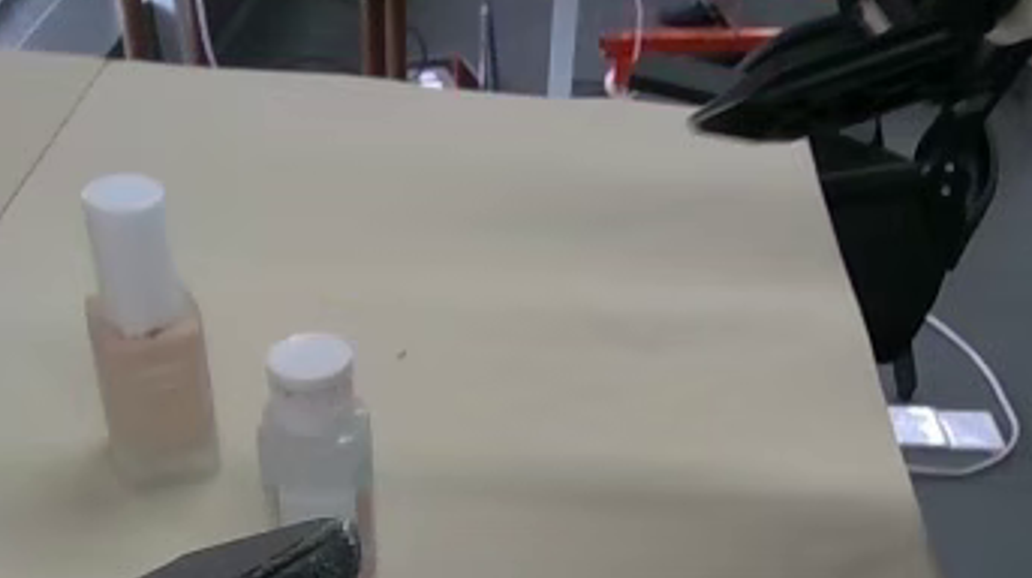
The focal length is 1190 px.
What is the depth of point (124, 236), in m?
0.361
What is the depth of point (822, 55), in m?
0.341
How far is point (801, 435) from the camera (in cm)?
46.8
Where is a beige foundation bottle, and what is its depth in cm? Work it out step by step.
Location: (142, 317)
Endpoints: (92, 337), (199, 317)
Apparent size = sqrt((199 - 92)^2 + (337 - 317)^2) = 109 px
Actual size ≈ 3.3 cm
Depth = focal length * actual size / apparent size = 1190 * 3.3 / 109 = 36.0 cm
